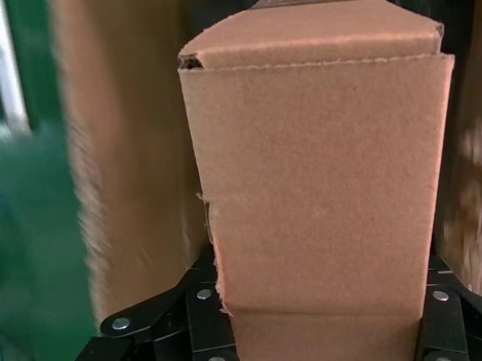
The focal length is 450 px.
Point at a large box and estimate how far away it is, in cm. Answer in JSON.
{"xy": [307, 203], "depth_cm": 10.4}
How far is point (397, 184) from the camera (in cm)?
10.0
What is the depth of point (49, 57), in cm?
119.8
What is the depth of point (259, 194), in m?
0.104
